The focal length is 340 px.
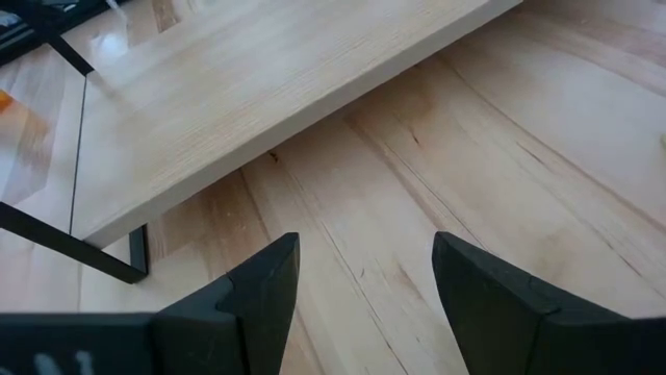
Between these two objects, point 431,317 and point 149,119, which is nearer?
point 431,317

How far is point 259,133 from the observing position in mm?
180

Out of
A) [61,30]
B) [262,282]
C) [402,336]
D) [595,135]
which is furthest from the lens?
[61,30]

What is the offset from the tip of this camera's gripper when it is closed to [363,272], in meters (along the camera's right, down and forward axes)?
(0.003, 0.022, 0.056)

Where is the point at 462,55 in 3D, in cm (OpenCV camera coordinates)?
(8.8, -9.3, 23.4)

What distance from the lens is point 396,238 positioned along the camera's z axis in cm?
17.0

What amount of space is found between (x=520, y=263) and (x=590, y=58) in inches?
5.61

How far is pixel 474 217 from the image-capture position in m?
0.164

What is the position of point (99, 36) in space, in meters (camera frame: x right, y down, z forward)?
(-0.374, -0.239, 0.525)

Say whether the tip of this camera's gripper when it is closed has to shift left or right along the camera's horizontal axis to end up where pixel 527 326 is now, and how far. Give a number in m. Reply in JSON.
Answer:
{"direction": "right", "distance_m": 0.024}

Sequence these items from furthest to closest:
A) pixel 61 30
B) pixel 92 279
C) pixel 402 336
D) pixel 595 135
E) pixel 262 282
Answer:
pixel 61 30, pixel 92 279, pixel 595 135, pixel 402 336, pixel 262 282

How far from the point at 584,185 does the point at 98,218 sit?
9.62 inches

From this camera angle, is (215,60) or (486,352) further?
(215,60)

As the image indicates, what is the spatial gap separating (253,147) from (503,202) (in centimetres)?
13.1

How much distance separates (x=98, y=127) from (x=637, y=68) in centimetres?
33.7

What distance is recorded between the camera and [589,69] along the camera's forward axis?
7.68 inches

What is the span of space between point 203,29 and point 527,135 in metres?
0.262

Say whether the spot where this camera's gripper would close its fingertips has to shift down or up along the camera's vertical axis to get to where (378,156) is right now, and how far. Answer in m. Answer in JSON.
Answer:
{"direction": "up", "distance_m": 0.038}

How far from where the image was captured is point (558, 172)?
0.164 metres

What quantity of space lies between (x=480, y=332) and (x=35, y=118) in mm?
525

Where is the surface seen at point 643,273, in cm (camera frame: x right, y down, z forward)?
(11.9, 3.3, 12.9)

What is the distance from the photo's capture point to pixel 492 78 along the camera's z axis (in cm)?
21.4

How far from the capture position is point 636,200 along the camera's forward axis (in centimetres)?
14.6

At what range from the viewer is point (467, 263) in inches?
3.23

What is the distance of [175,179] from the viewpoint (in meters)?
0.178

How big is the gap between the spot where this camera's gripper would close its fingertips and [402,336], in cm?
5.8

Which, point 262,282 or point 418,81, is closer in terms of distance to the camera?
point 262,282
